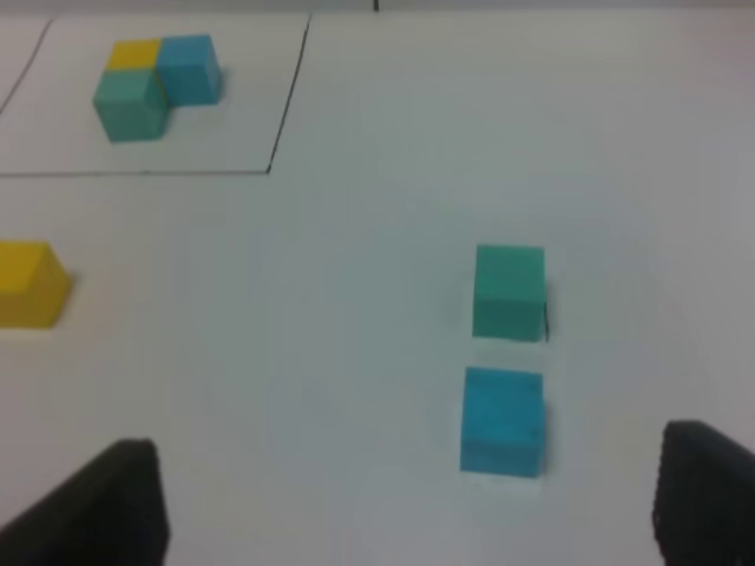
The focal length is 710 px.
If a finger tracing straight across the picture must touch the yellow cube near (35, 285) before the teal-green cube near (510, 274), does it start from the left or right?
left
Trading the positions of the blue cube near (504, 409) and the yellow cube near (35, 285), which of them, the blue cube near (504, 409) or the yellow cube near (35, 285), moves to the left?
the blue cube
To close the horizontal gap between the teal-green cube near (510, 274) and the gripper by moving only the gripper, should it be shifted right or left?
right
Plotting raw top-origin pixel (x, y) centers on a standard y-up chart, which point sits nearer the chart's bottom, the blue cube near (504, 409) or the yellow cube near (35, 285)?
the yellow cube
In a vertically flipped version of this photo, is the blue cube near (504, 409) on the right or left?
right
